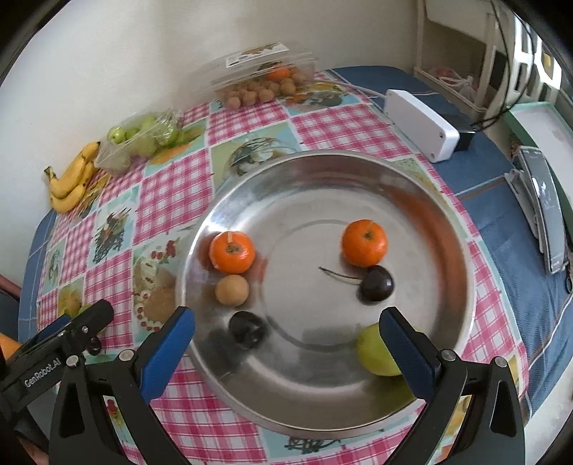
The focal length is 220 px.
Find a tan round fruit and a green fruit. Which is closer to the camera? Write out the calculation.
Tan round fruit: at (231, 290), depth: about 16.3 cm
Green fruit: at (376, 353), depth: about 11.6 cm
Compare the depths: 11.6 < 16.3
Closer: green fruit
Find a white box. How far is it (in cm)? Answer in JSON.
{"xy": [421, 126], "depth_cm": 19.7}
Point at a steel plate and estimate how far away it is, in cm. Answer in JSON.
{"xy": [448, 229], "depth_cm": 14.1}
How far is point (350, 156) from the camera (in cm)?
18.6
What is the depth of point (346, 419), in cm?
10.4
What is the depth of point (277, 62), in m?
0.244
